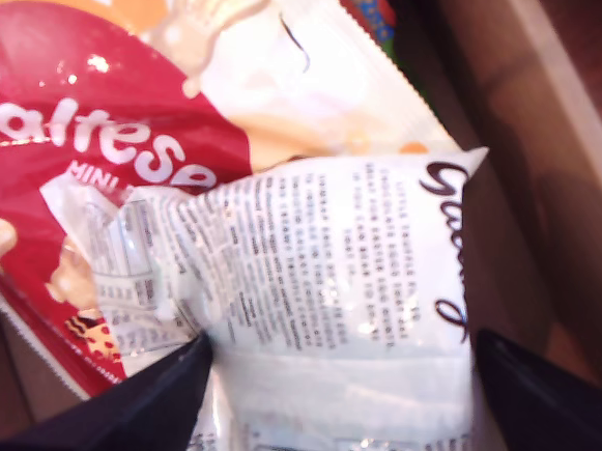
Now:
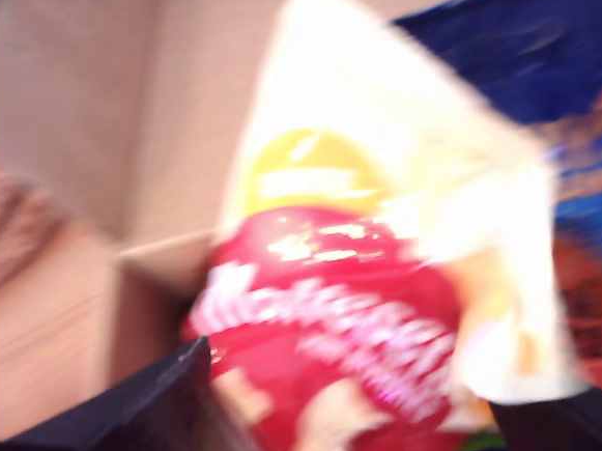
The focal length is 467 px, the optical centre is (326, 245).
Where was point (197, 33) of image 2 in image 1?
out of view
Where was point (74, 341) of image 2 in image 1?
out of view
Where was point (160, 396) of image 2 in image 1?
on the gripper
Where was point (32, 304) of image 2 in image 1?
out of view
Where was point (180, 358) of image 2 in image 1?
on the gripper
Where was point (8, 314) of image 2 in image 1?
out of view
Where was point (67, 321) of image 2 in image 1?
out of view
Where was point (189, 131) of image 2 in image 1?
out of view
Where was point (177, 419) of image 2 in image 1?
on the gripper
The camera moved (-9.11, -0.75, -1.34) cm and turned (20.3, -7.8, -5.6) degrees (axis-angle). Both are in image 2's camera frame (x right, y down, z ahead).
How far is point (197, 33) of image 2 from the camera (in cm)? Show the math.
In image 1: out of view, so can't triangulate
Depth ~ 24.8 cm
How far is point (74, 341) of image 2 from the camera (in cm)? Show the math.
In image 1: out of view, so can't triangulate
Depth ~ 25.1 cm
